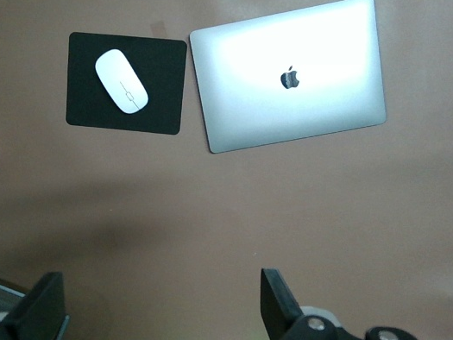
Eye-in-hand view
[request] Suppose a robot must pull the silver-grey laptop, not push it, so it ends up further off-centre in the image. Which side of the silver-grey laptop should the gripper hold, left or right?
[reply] right
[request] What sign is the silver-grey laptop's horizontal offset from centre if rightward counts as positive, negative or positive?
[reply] positive
